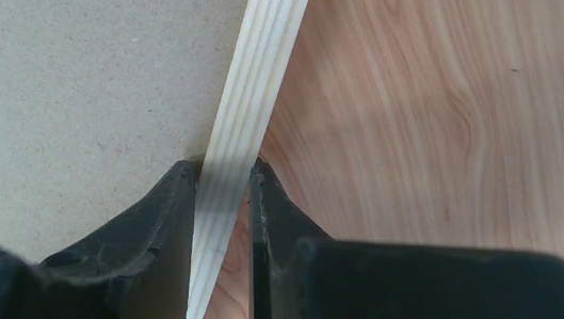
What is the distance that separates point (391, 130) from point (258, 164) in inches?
1.68

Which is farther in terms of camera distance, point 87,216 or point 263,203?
point 87,216

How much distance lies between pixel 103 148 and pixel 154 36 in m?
0.045

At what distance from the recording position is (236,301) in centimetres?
18.2

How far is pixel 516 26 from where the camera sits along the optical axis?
12.8 centimetres

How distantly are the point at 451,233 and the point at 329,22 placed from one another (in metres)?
0.081

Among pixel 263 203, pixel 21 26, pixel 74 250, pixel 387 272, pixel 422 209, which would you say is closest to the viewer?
pixel 387 272

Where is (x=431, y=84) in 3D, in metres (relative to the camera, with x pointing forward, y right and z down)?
(0.137, 0.043, -0.022)

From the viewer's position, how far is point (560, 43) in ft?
0.423

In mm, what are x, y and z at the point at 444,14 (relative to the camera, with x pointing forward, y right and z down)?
(128, 44, -40)

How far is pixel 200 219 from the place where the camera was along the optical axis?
149 mm

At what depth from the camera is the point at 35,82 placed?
140mm

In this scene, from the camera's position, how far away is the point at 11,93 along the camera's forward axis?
142mm

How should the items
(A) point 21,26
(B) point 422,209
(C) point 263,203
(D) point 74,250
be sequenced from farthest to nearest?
1. (B) point 422,209
2. (A) point 21,26
3. (C) point 263,203
4. (D) point 74,250

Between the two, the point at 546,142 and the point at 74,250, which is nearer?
the point at 74,250

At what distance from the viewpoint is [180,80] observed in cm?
13.7

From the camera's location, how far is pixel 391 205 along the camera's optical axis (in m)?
0.158

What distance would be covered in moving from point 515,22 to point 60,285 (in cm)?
12.8

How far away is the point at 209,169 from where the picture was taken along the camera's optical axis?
0.463ft

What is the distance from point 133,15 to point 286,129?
0.059 m

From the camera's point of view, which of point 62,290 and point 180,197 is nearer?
point 62,290

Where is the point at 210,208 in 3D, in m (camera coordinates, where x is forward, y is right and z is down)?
(0.147, -0.023, 0.016)
